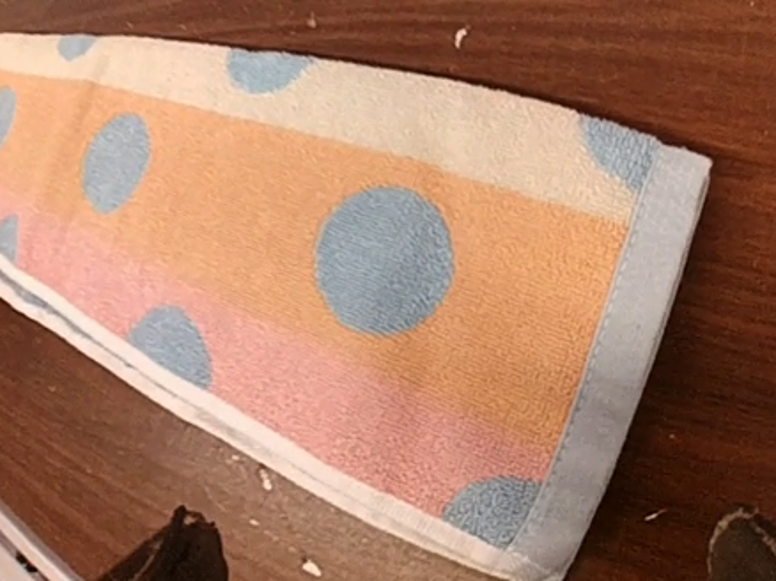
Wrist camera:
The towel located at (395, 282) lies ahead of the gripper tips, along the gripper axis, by 0.086 metres.
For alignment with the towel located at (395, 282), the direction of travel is left.
